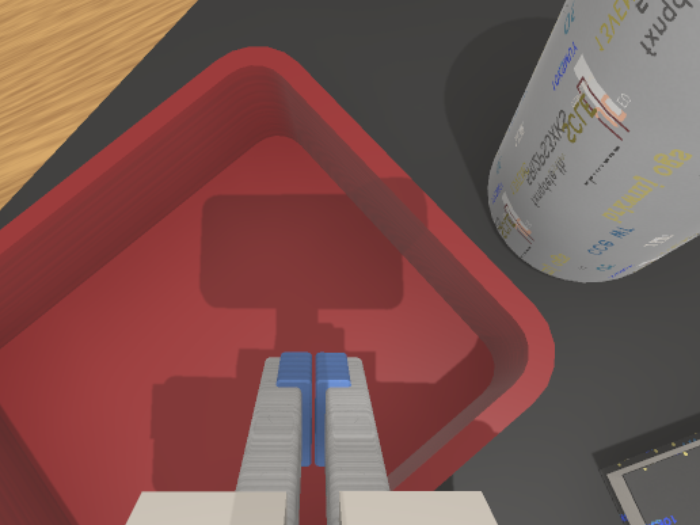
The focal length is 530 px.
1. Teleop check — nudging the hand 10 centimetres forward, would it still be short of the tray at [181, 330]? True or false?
False
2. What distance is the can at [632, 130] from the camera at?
~10.6 centimetres
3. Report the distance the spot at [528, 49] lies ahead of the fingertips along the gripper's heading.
~10.7 centimetres
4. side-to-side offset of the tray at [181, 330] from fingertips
4.8 centimetres to the left
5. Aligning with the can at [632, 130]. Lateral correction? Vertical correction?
6.4 centimetres to the right and 6.1 centimetres up
